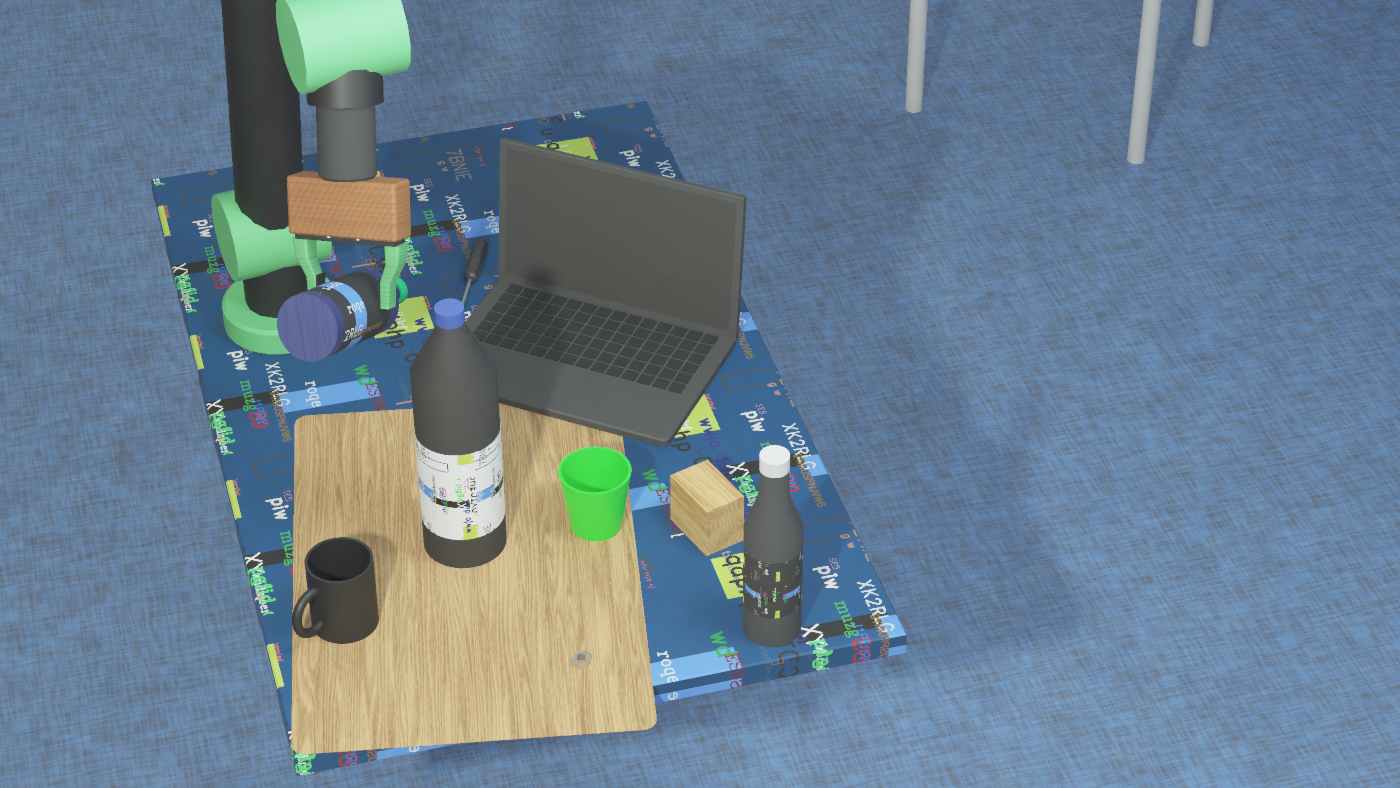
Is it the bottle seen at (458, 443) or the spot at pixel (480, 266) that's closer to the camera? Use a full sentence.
Of the bottle seen at (458, 443) and the spot at pixel (480, 266), nearest the camera position is the bottle seen at (458, 443).
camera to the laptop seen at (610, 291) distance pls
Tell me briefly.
The laptop seen at (610, 291) sits 3.5m from the camera.
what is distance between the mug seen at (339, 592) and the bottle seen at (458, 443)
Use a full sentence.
Measured point to point, the mug seen at (339, 592) and the bottle seen at (458, 443) are 0.2m apart.
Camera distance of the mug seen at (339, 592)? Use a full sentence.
From where the picture was taken, the mug seen at (339, 592) is about 3.1m away.
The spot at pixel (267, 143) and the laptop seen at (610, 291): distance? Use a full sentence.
Going straight from the spot at pixel (267, 143) to the laptop seen at (610, 291) covers 0.5m.
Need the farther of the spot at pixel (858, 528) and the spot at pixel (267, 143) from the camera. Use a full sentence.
Given the spot at pixel (858, 528) and the spot at pixel (267, 143), the farther one from the lens is the spot at pixel (858, 528).
